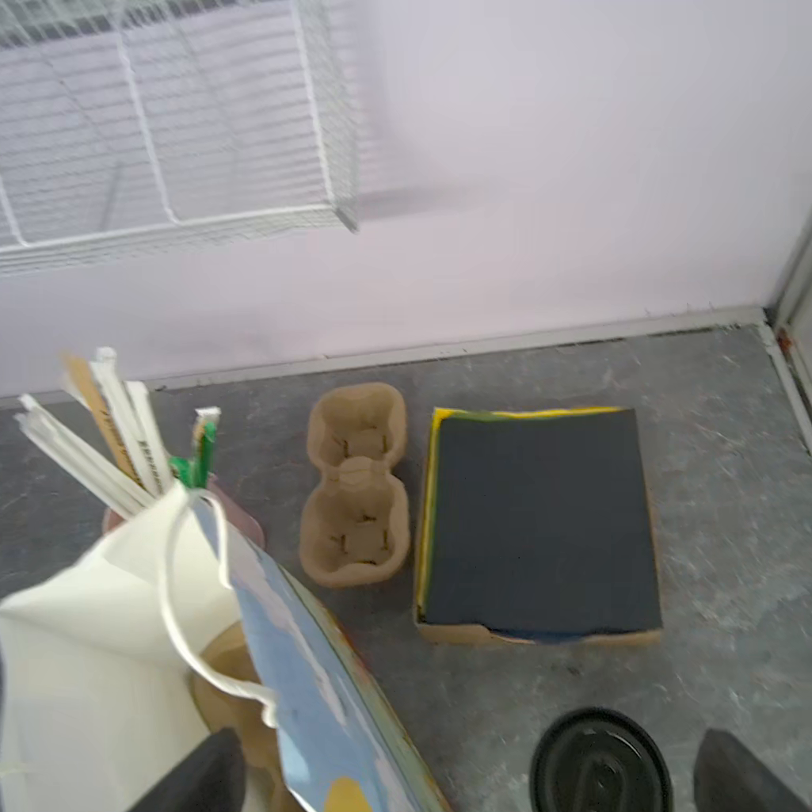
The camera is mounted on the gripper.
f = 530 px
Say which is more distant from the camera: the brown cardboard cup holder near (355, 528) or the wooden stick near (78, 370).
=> brown cardboard cup holder
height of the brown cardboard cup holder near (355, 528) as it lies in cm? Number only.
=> 5
